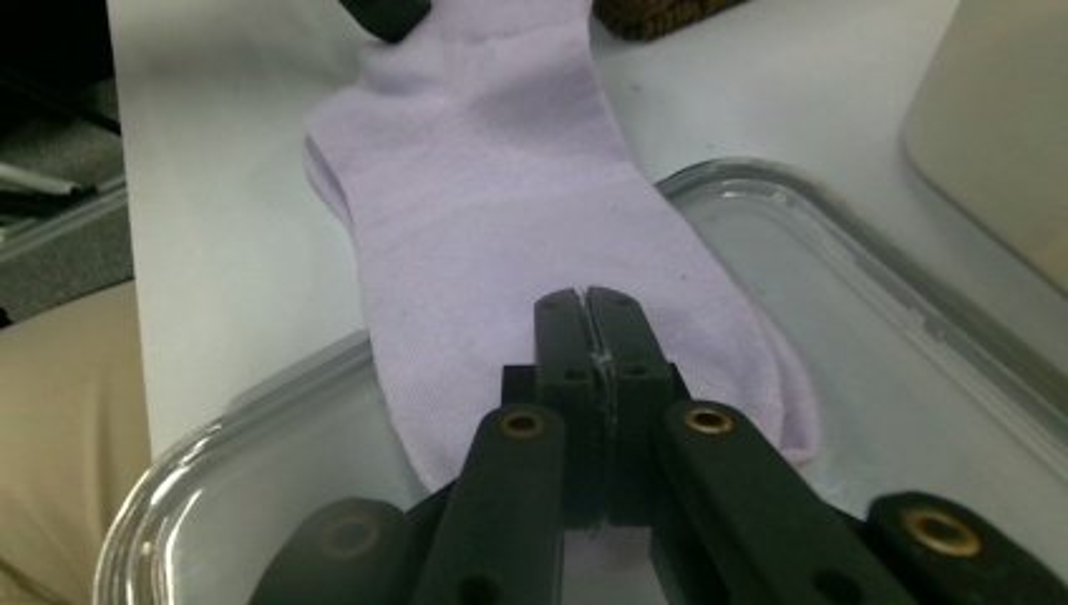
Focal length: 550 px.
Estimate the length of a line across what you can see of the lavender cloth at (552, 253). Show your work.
True span: about 7.8 cm
Opposite edges: (369, 317), (673, 211)
Span in the image = sqrt((673 - 369)^2 + (317 - 211)^2) = 322 px
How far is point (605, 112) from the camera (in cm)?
16.0
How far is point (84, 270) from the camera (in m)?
1.089
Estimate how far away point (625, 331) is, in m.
0.090
